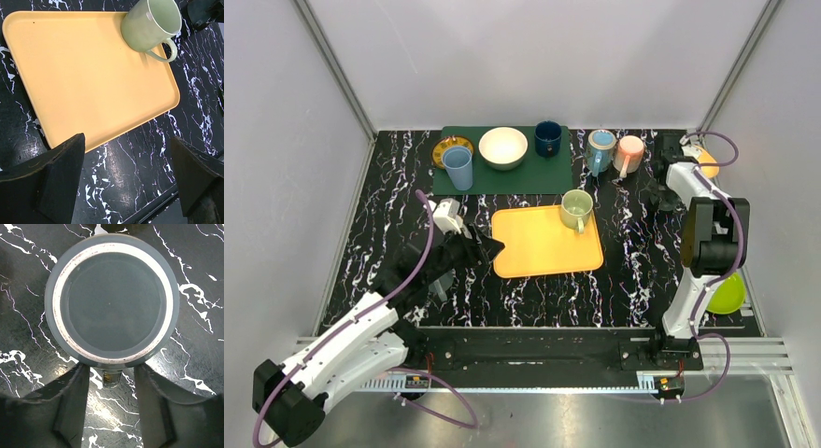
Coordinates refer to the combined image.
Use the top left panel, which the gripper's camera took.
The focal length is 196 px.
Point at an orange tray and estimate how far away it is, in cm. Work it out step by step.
Position in the image: (85, 77)
Edge pixels: (70, 11), (121, 134)
Size in pixels = sqrt((121 - 70)**2 + (134 - 11)**2) = 133 px
Physical size ~ 22.3 cm
Distance from the camera = focal length * physical size / size in pixels = 196 * 22.3 / 133 = 32.9 cm
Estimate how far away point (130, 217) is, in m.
0.331
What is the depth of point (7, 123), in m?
0.249
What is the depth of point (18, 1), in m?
0.284
